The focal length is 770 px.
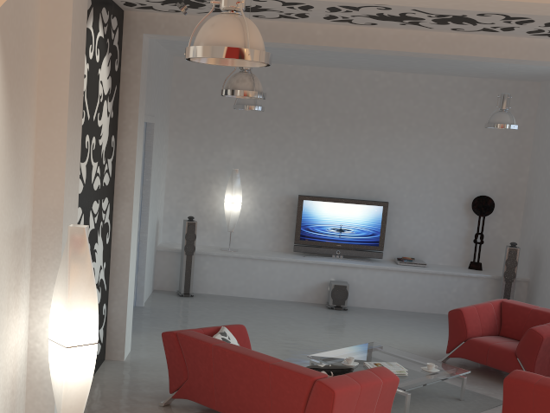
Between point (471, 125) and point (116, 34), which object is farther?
point (471, 125)

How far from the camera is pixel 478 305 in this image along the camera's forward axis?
8.86 m

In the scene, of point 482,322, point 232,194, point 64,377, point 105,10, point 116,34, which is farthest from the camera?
point 232,194

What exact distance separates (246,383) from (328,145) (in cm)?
654

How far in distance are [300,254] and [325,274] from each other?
2.14 ft

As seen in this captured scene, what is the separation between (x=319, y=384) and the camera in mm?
5393

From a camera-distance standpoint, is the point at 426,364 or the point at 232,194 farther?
the point at 232,194

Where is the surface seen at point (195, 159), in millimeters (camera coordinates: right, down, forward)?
(-1242, -722, 11890)

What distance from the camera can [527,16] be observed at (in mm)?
6433

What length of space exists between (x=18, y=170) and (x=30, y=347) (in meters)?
1.22

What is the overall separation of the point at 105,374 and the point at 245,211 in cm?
507

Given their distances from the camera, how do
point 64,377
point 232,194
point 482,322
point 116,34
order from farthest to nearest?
point 232,194 > point 482,322 > point 116,34 > point 64,377

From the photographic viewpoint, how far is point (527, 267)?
459 inches

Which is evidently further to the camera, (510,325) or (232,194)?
(232,194)

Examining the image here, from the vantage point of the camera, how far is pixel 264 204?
1198 cm

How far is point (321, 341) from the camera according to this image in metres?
9.32

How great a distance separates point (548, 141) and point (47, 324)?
8.55 metres

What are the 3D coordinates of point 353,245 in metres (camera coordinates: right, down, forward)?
(1.19, 0.60, 11.81)

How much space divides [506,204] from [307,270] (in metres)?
3.24

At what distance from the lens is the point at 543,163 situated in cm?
1144

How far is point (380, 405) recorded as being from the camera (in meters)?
5.93

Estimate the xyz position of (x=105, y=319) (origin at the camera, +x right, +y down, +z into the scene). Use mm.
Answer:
(-1719, 1145, 7612)

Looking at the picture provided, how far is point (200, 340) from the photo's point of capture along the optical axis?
20.1 feet
